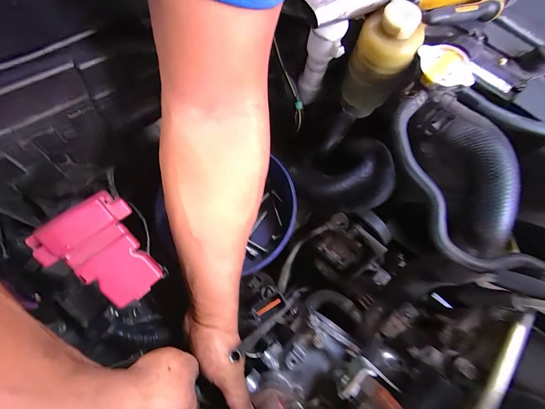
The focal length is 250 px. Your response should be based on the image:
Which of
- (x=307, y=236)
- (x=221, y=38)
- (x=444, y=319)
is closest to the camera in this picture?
(x=221, y=38)

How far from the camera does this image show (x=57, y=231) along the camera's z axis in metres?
0.212

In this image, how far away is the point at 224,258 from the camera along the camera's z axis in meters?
0.252

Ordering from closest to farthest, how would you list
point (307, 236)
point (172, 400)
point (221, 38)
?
point (221, 38)
point (172, 400)
point (307, 236)

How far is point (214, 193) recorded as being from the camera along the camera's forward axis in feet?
0.740

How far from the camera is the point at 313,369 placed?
1.008ft

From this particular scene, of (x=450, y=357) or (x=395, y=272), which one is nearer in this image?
(x=450, y=357)

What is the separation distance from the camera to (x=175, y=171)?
0.228 m

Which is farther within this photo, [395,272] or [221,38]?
[395,272]

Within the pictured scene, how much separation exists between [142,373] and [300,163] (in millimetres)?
387

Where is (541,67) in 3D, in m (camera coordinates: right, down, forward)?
(0.302, -0.154, 0.281)

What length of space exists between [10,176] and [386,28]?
0.427 m

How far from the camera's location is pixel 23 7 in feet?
0.779

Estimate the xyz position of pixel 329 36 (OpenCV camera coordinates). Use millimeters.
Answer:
(65, -191, 283)

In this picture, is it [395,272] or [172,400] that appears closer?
[172,400]

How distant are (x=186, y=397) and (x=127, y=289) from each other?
0.366ft

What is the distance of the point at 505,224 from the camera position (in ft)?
0.820

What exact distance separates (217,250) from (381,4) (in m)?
0.327

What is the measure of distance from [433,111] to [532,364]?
9.37 inches

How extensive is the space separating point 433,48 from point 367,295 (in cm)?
33.4

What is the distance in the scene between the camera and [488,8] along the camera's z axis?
29.0 centimetres

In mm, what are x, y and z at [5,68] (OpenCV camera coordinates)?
(-223, -113, 209)

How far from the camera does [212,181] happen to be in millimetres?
222
